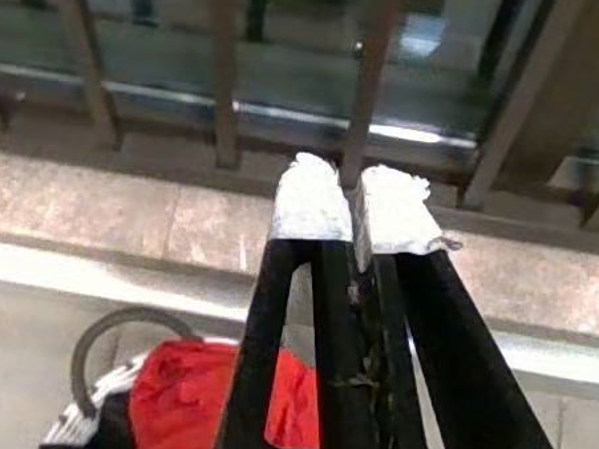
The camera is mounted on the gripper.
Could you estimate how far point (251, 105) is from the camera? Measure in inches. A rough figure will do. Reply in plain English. The depth is 35 in.
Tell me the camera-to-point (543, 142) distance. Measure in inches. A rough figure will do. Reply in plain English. It's 33 in away.
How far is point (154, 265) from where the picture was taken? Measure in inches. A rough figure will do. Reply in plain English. The depth is 38 in.
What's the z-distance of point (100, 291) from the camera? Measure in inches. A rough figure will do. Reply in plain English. Looks like 44 in.
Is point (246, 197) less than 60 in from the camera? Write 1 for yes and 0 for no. 1
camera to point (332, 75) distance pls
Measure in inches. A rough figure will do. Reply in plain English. 33 in.
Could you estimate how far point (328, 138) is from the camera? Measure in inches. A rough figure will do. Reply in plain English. Somewhere near 36 in.
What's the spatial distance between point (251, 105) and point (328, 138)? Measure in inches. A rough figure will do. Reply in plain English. Looks like 4 in.
